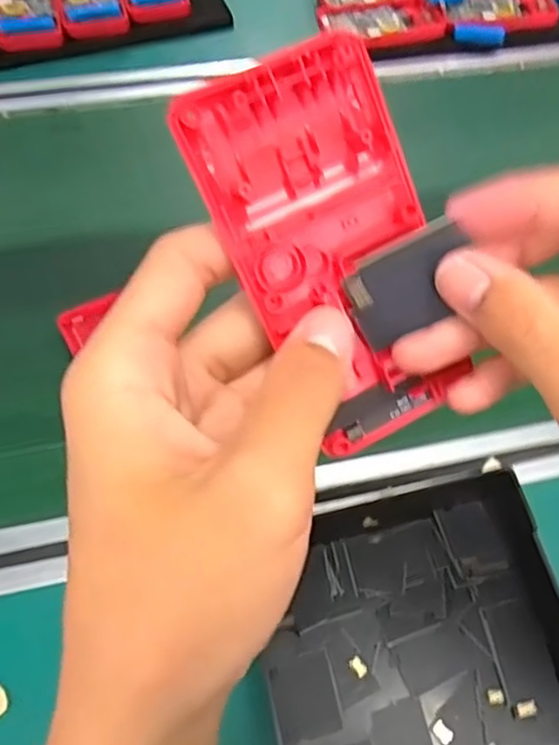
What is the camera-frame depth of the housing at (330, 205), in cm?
21.0
